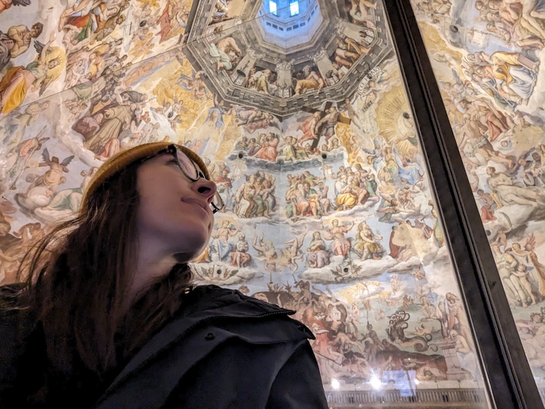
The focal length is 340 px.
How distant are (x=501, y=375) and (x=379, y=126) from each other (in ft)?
20.6

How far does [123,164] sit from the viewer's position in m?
1.74

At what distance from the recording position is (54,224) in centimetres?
213

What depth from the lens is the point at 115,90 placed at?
6.69 meters

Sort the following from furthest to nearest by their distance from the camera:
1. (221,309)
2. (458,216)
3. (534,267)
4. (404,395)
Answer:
(404,395)
(534,267)
(458,216)
(221,309)

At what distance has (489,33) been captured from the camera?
4762 mm

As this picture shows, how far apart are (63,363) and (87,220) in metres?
0.70

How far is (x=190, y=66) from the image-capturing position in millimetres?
7508

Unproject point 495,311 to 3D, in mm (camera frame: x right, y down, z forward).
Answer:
(1447, 691, 2229)

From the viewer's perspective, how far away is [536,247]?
429 centimetres

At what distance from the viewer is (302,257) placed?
25.7 feet

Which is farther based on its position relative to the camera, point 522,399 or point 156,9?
point 156,9

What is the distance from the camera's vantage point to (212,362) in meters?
1.00

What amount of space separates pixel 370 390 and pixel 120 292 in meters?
5.35

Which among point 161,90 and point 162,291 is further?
point 161,90

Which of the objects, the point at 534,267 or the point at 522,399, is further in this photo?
the point at 534,267

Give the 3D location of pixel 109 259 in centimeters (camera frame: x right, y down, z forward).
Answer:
(-67, 22, 141)

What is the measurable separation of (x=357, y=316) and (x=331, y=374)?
117 cm

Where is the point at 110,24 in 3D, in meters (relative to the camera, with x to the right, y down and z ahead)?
(-2.66, -2.96, 5.64)

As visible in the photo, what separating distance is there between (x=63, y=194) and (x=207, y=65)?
4046 millimetres

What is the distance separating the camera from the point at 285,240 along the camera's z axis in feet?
26.6

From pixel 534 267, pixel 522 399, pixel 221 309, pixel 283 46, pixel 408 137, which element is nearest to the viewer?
pixel 221 309

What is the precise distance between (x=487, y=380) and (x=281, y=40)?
8.13 m
